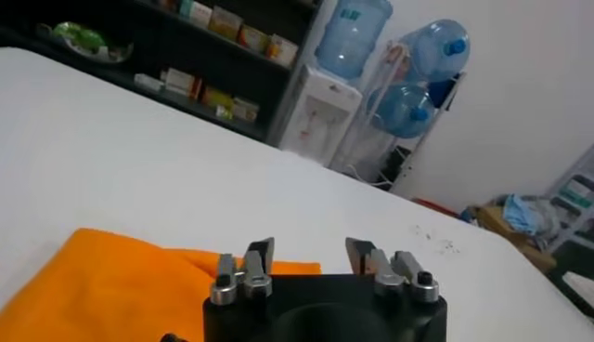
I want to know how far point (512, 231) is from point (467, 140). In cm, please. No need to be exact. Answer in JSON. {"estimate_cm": 65}
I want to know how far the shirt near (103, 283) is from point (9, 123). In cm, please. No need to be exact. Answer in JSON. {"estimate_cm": 30}
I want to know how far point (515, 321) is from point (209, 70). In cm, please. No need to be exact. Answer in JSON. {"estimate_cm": 171}
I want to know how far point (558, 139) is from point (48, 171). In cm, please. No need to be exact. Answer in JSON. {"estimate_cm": 269}
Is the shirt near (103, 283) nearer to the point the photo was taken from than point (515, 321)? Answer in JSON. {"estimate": true}
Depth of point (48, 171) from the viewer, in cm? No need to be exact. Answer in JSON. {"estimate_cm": 34}
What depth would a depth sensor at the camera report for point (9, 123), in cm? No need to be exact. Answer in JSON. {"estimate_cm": 38}
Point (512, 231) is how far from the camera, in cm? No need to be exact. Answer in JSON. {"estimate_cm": 195}
